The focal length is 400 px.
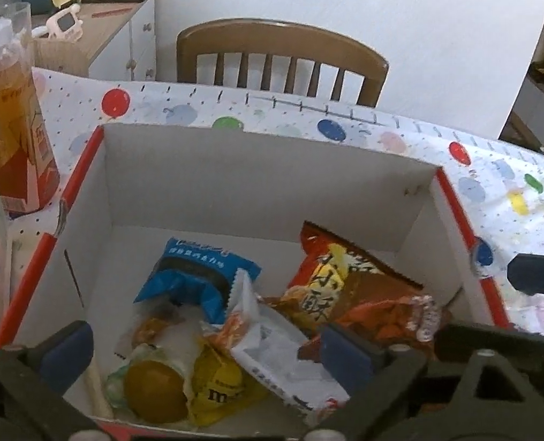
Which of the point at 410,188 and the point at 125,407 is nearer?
the point at 125,407

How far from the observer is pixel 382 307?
20.2cm

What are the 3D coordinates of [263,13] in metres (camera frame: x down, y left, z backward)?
(-0.591, 0.007, -1.033)

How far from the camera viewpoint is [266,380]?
7.73 inches

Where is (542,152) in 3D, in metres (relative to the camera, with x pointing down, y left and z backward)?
(-0.464, -1.847, -2.215)

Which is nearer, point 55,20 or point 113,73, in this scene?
point 55,20

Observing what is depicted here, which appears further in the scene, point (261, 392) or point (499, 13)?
point (499, 13)

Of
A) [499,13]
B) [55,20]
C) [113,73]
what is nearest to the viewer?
[55,20]

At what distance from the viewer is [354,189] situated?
321 millimetres

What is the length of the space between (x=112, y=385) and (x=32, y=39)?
1.704 feet

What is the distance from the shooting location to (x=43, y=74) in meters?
0.433

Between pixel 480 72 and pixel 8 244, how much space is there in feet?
4.550

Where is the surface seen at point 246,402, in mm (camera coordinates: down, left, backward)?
(117, 14, -239)

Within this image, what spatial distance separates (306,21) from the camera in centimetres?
105.4

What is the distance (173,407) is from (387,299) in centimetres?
14.0

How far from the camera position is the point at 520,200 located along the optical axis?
1.643 ft

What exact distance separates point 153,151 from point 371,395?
0.257 meters

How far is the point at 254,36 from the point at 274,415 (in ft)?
2.359

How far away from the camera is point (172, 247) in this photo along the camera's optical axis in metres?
0.292

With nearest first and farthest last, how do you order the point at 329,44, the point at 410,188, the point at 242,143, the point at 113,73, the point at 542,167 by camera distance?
the point at 242,143 < the point at 410,188 < the point at 542,167 < the point at 113,73 < the point at 329,44

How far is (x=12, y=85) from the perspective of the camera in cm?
25.5

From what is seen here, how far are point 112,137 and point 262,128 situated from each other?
0.244 meters

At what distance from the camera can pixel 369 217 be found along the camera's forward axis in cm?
34.1
